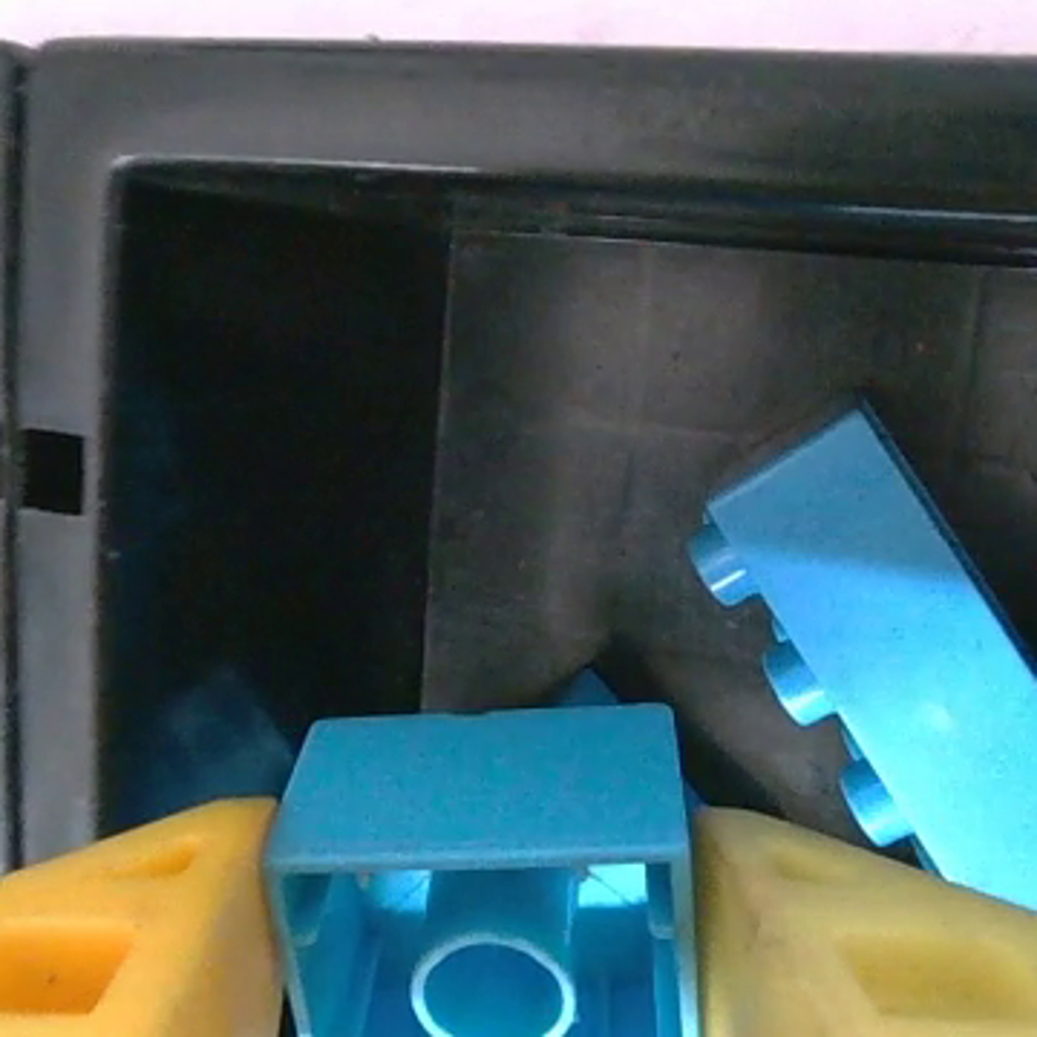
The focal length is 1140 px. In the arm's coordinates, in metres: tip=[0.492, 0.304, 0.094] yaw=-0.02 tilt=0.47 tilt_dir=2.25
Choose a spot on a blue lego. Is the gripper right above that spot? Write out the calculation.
Blue lego: at (485, 917)
Where the gripper would land: (488, 859)
Gap right in the picture: about 0.002 m
Gap up in the picture: about 0.000 m
Picture right, in the arm's axes = (cos(yaw), sin(yaw)) = (cos(-0.02), sin(-0.02)) = (1.000, -0.020)
Picture up, in the arm's axes = (-sin(yaw), cos(yaw)) = (0.020, 1.000)
Move = gap right * picture right + gap up * picture up = 0.002 * (1.000, -0.020) + 0.000 * (0.020, 1.000) = (0.002, 0.000) m
New position = tip + move = (0.492, 0.304) + (0.002, 0.000) = (0.494, 0.304) m
Distance to move = sqrt(0.002^2 + 0.000^2) = 0.002 m
Lined up (within 0.02 m)? 0.002 < 0.02, so yes
